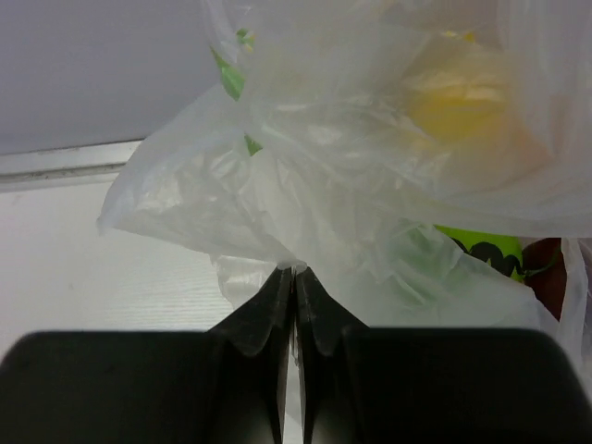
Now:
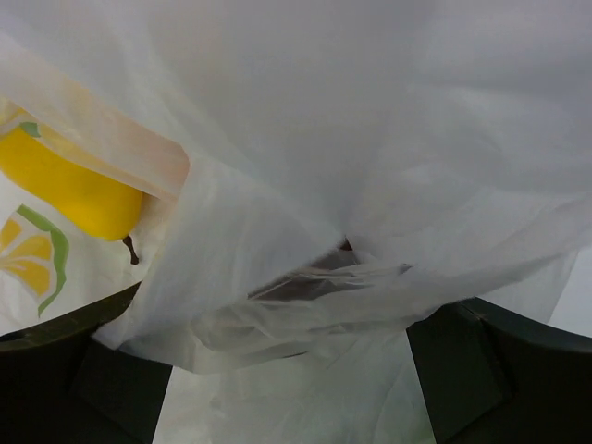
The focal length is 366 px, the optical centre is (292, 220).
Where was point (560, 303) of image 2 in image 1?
out of view
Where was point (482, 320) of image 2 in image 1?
on the gripper
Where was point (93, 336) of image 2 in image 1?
on the gripper
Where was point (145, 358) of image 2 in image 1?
on the gripper
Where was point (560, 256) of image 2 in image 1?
out of view
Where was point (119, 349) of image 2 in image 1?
on the gripper
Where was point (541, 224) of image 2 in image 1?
out of view
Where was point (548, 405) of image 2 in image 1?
on the gripper
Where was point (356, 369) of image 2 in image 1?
out of view
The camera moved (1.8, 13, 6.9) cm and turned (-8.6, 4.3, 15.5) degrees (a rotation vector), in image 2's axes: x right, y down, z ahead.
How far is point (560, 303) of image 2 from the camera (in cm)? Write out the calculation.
In image 1: out of view, so can't triangulate
Depth by eye ≈ 20.2 cm
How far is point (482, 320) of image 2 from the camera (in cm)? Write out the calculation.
In image 1: it moves with the camera, so can't triangulate
Depth by eye ≈ 8.5 cm
